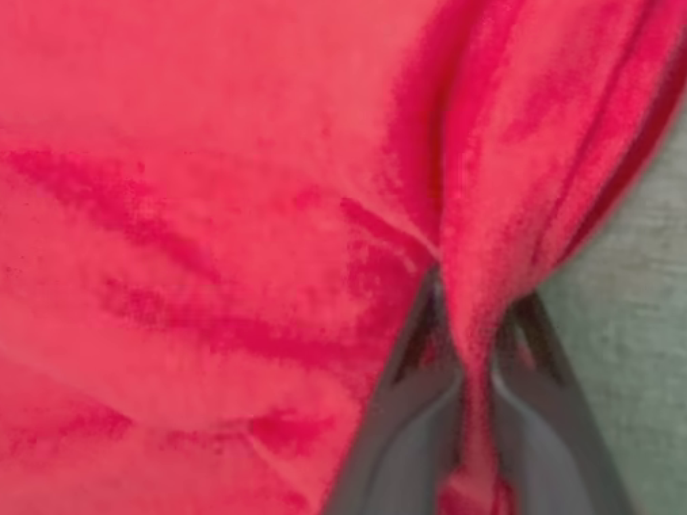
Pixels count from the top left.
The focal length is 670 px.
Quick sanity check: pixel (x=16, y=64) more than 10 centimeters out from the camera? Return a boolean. True
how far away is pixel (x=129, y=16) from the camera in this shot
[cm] About 12.3 centimeters.
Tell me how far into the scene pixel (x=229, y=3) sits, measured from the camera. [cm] Roughly 11.3 centimeters.
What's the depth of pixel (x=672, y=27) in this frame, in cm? Estimated at 8.0 centimeters.
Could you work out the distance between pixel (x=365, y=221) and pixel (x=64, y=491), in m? My estimate is 0.098 meters.
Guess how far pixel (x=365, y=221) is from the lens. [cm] I'd say 10.8 centimeters.
